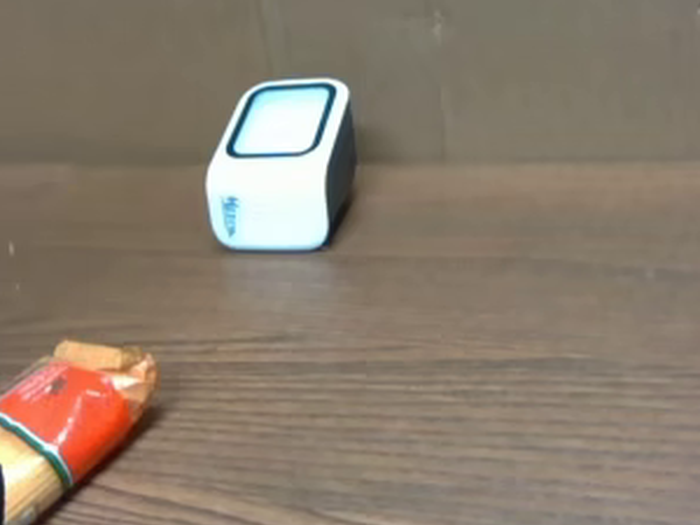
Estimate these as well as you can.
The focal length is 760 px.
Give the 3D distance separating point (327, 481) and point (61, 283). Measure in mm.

298

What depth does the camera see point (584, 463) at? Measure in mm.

332

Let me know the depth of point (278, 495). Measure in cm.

34.1

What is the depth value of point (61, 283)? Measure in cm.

55.1

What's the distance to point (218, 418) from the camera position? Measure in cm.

39.4

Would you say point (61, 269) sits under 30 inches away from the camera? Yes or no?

Yes

